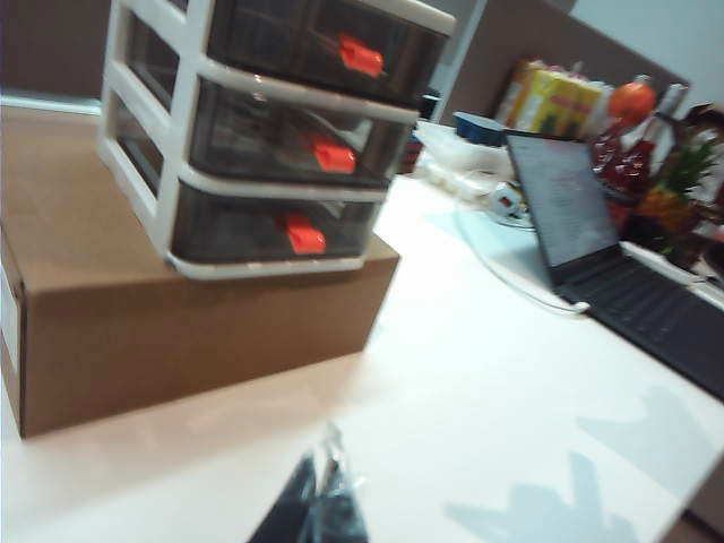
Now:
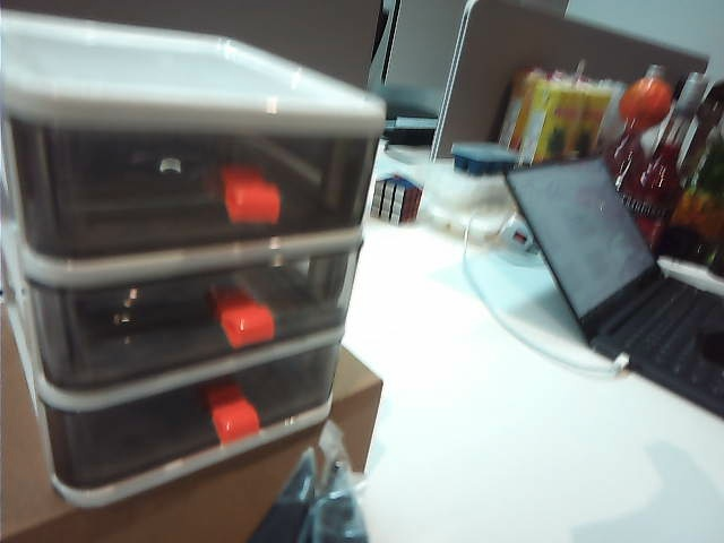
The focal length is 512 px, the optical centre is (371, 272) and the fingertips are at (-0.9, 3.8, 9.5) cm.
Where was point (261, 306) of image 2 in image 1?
[343, 149]
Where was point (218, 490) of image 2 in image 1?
[275, 302]
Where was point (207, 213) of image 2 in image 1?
[325, 64]
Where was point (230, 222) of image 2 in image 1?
[344, 70]
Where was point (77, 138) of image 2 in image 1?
out of view
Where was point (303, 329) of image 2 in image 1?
[360, 183]
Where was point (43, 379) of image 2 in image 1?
[185, 162]
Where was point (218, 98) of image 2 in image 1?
out of view
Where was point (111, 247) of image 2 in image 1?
[257, 66]
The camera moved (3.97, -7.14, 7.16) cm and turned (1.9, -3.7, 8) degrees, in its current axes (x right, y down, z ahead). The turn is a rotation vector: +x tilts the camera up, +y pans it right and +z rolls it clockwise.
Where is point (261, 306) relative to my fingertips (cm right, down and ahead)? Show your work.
Match in image 1: (343, 149)
Lens distortion: small
Corrected for the turn = (343, 149) rotated by (-1.9, 3.7, -8) degrees = (361, 170)
Disparity in y = 170 - 306 = -136 px
Pixels from centre = 170 - 272 = -102 px
Depth = (focal length × move down - pixels from centre × move ahead) / disparity = (512 × (-7.14) - (-102) × 7.16) / (-136) = (-3655.68 - (-730.32)) / (-136) = -2925.36 / (-136) = 21.5 cm
Right of the camera = (x - centre x) × depth / focal length = (261 - 371) × 21.5 / 512 = -4.6 cm
Down from the camera = (y - centre y) × depth / focal length = (306 - 272) × 21.5 / 512 = 1.4 cm
Offset = (right, down, depth) - fingertips = (-4.6, 1.4, 21.5) - (-0.9, 3.8, 9.5) = (-3.7, -2.4, 12.0) cm
Would closing now pinch that exact spot? no
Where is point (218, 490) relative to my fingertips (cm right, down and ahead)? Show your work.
Match in image 1: (275, 302)
Lens distortion: small
Corrected for the turn = (275, 302) rotated by (-1.9, 3.7, -8) degrees = (315, 329)
Disparity in y = 329 - 490 = -161 px
Pixels from centre = 329 - 272 = 57 px
Depth = (focal length × move down - pixels from centre × move ahead) / disparity = (512 × (-7.14) - 57 × 7.16) / (-161) = (-3655.68 - 408.12) / (-161) = -4063.8 / (-161) = 25.2 cm
Right of the camera = (x - centre x) × depth / focal length = (218 - 371) × 25.2 / 512 = -7.5 cm
Down from the camera = (y - centre y) × depth / focal length = (490 - 272) × 25.2 / 512 = 10.7 cm
Offset = (right, down, depth) - fingertips = (-7.5, 10.7, 25.2) - (-0.9, 3.8, 9.5) = (-6.6, 6.9, 15.7) cm
Would closing now pinch that exact spot? no
